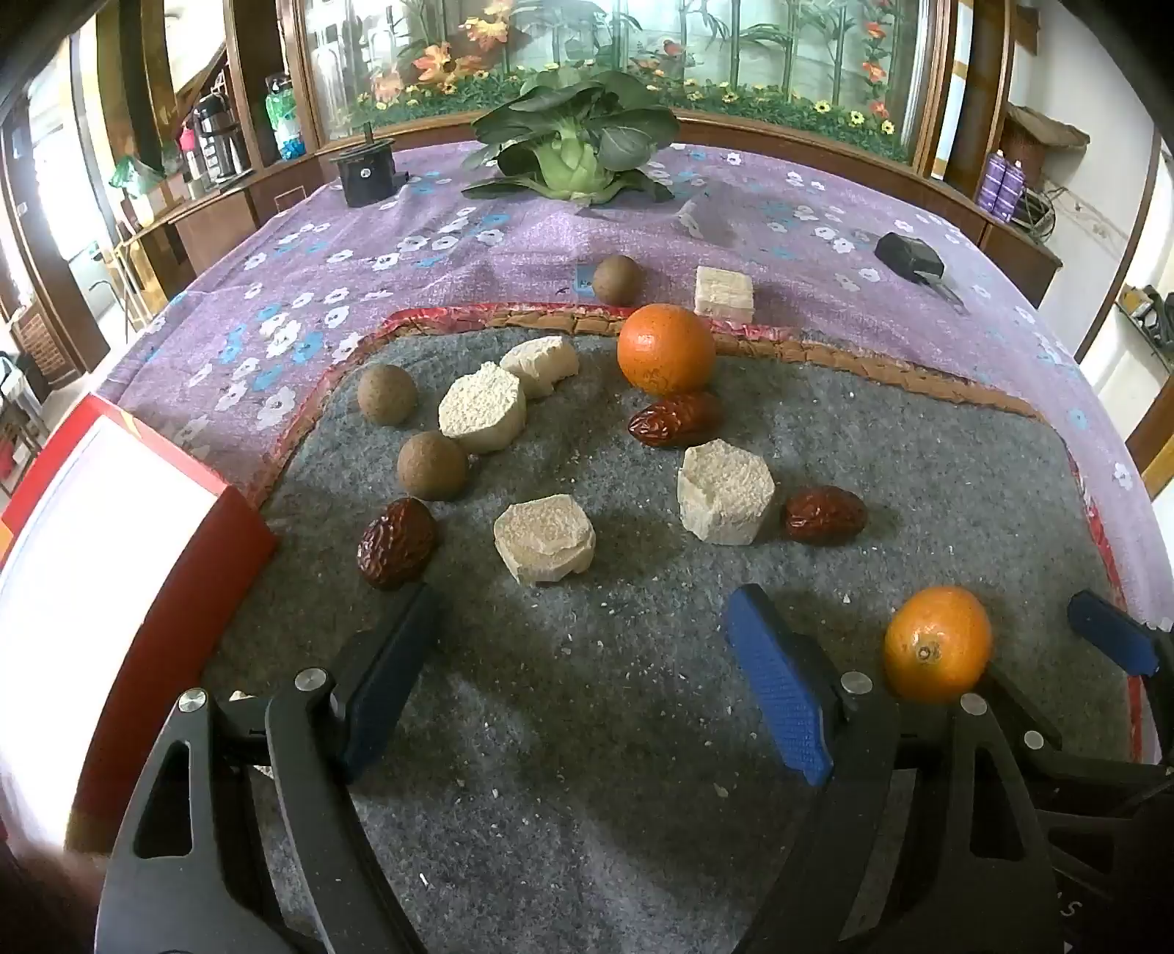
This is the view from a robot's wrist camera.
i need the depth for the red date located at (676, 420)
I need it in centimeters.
14.8
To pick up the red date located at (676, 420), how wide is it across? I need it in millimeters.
18
